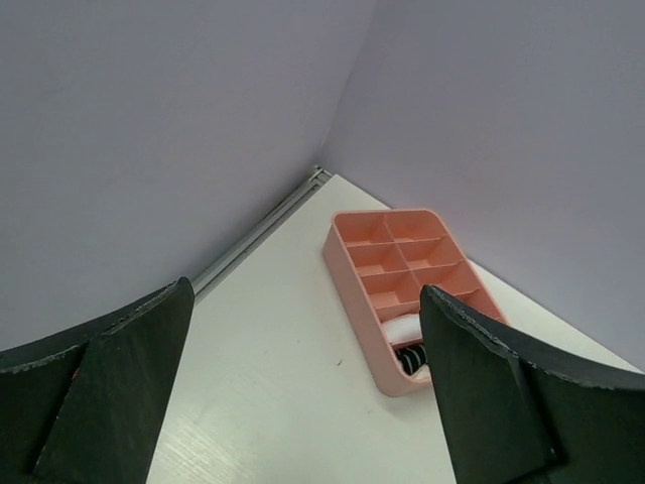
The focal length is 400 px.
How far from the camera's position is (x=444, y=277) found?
2.293 ft

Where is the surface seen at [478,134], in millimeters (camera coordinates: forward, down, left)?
(683, -191, -273)

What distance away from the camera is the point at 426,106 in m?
0.700

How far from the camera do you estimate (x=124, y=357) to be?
98 mm

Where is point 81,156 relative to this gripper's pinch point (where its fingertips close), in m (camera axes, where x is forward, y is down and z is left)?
(0.150, -0.085, 0.178)

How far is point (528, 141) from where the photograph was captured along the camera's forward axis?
0.648m

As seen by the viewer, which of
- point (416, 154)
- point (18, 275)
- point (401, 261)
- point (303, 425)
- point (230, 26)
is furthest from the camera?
point (416, 154)

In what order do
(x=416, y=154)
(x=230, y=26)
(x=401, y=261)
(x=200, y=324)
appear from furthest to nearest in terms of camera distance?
(x=416, y=154) > (x=401, y=261) > (x=200, y=324) > (x=230, y=26)

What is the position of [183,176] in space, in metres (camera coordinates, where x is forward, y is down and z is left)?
(0.441, -0.076, 0.154)

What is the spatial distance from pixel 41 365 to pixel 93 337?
1.9cm

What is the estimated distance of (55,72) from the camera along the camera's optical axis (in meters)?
0.245

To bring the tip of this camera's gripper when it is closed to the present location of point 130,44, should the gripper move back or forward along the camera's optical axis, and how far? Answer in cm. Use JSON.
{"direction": "forward", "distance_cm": 13.2}

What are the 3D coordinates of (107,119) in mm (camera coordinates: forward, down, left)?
(301, -96, 165)

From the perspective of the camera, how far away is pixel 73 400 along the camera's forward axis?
3.10 inches

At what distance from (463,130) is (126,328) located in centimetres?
70.1

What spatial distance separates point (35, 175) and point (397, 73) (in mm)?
592

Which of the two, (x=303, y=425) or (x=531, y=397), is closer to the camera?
(x=531, y=397)

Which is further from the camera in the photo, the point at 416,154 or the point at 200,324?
the point at 416,154

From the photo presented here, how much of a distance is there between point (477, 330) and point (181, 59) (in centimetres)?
33.5

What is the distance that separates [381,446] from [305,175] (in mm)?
558

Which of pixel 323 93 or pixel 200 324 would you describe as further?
pixel 323 93

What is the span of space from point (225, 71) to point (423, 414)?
52.6cm

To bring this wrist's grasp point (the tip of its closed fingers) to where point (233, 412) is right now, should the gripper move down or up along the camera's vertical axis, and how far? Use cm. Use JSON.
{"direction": "down", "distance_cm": 19.7}

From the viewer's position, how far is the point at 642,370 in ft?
2.564

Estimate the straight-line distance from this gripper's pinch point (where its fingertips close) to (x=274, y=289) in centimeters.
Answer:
49.6

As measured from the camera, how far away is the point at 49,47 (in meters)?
0.234

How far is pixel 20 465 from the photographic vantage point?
2.73 inches
